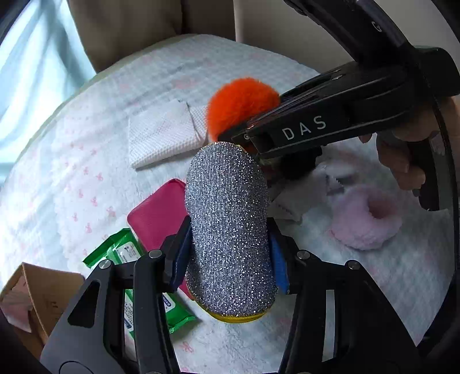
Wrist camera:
Ranked by vertical place in the image, with rank 1 nearest the top edge, which of the orange pompom or the silver glittery scrub sponge has the lower-numbered rank?
Answer: The orange pompom
If the true camera distance of the orange pompom were mistakenly recorded as the distance of the silver glittery scrub sponge, would the recorded value for the silver glittery scrub sponge be too low or too high?
Answer: Too high
